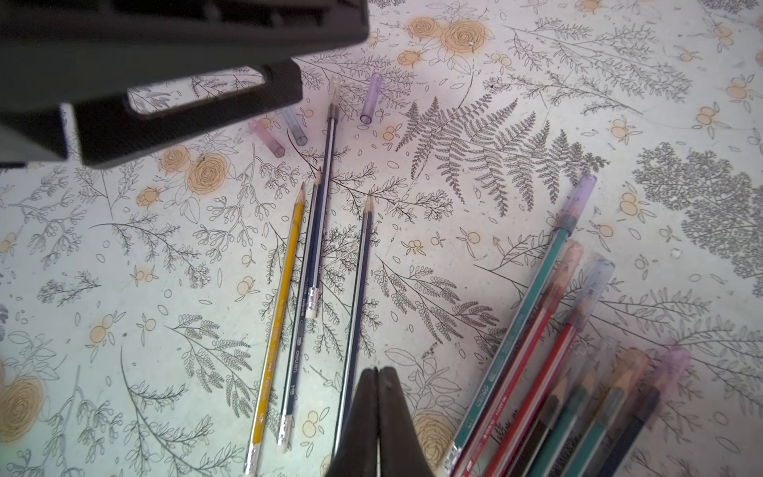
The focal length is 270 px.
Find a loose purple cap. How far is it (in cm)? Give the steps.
Pixel: (370, 99)
Opposite edges: (364, 124), (379, 73)
Span in the image = √((379 − 364)² + (124 − 73)²) = 53 px
Real span ≈ 4.9 cm
Depth = focal length × real span / span in the image = 270 × 4.9 / 53 = 25.0 cm
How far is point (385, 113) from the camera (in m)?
0.237
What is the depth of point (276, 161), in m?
0.233
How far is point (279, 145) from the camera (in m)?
0.237
